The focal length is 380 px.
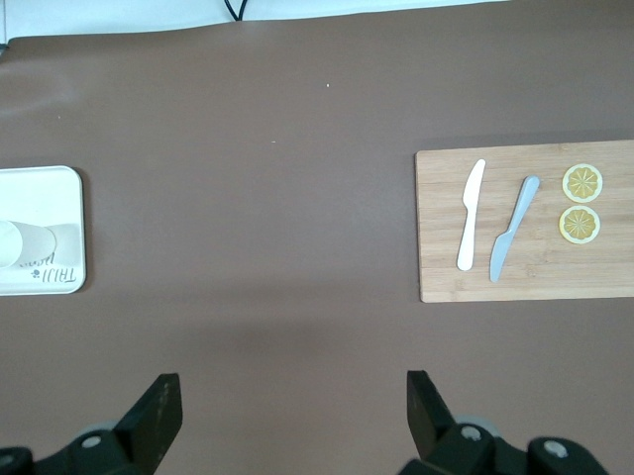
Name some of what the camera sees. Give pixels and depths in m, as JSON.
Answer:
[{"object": "board", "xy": [525, 282], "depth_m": 0.587}, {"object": "tray", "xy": [69, 189], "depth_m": 0.658}, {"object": "cup", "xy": [22, 242], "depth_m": 0.584}]

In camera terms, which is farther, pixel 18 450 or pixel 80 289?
pixel 80 289

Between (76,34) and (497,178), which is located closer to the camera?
(497,178)

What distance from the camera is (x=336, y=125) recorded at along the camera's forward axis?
0.625 metres

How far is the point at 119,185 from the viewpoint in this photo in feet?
2.154

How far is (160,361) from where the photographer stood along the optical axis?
0.652m

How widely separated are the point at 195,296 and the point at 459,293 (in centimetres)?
42.9

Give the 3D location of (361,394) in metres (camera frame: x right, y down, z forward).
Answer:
(0.068, 0.254, 0.623)

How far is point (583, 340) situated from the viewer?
1.944 feet

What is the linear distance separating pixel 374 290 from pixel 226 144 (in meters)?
0.344

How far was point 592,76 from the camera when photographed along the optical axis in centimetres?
59.1

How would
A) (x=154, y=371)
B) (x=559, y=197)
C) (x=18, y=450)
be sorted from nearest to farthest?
(x=18, y=450)
(x=559, y=197)
(x=154, y=371)

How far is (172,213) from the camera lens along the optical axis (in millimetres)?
649

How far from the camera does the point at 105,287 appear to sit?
66.0 centimetres

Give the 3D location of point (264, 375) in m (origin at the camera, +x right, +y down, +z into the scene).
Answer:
(-0.090, 0.227, 0.636)

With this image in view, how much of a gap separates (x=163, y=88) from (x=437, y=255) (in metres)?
0.533

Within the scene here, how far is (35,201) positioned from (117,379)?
344 millimetres

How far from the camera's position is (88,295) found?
0.662 m
